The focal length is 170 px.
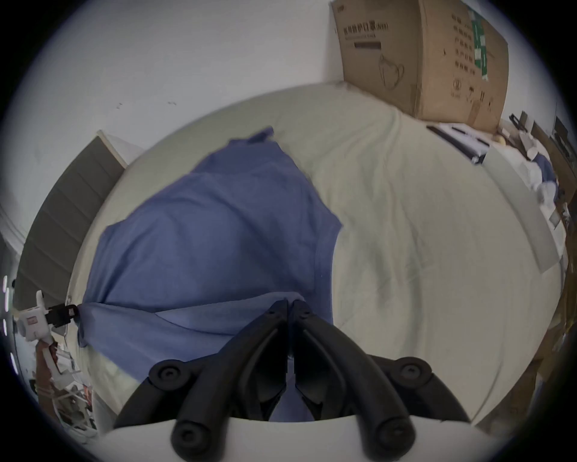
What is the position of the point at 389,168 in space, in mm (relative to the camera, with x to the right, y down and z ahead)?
(154, -95, 220)

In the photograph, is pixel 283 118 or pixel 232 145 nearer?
pixel 232 145

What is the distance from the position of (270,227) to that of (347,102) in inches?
19.18

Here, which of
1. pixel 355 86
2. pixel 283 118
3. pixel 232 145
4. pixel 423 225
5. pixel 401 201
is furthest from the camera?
pixel 355 86

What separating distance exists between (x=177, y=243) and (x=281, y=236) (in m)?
0.16

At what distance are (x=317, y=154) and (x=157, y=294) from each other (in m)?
0.33

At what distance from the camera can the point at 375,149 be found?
0.25 metres

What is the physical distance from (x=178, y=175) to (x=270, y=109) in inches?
13.90

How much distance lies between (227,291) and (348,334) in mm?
126

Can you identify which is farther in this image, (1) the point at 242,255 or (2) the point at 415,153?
(2) the point at 415,153

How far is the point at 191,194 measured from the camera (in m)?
0.26

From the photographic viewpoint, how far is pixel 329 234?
0.17 meters

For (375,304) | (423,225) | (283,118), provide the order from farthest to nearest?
(283,118) > (423,225) > (375,304)

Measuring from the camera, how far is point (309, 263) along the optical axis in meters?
0.17

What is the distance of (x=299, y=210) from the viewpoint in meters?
0.20

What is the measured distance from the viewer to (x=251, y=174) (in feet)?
0.83

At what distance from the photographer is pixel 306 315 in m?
0.08

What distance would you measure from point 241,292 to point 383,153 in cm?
29.4

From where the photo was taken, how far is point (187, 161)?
38.1 cm

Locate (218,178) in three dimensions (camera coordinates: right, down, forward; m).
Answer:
(-0.114, -0.086, 0.255)

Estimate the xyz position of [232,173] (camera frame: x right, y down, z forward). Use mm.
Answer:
(-93, -96, 263)

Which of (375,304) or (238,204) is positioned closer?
(375,304)

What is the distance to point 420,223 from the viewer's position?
0.17 meters
